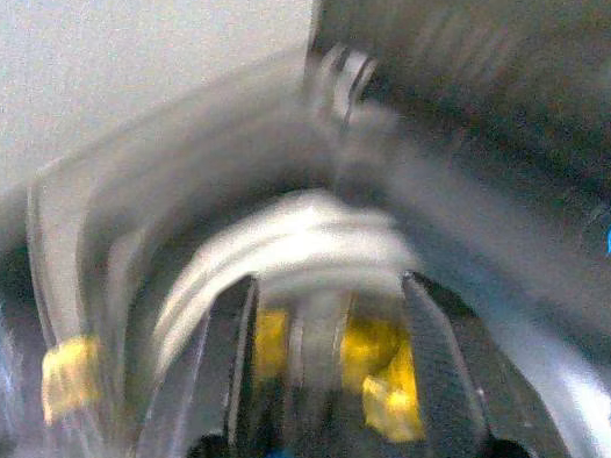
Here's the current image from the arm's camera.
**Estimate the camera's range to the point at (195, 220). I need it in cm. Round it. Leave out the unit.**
39

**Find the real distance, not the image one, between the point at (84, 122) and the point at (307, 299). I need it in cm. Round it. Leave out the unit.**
28

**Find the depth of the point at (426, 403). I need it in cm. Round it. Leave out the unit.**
9

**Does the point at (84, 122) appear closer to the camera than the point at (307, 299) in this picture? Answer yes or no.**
yes

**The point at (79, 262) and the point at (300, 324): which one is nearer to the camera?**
point at (79, 262)

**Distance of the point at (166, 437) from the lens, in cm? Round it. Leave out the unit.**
7

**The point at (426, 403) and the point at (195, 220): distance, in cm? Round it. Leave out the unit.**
32

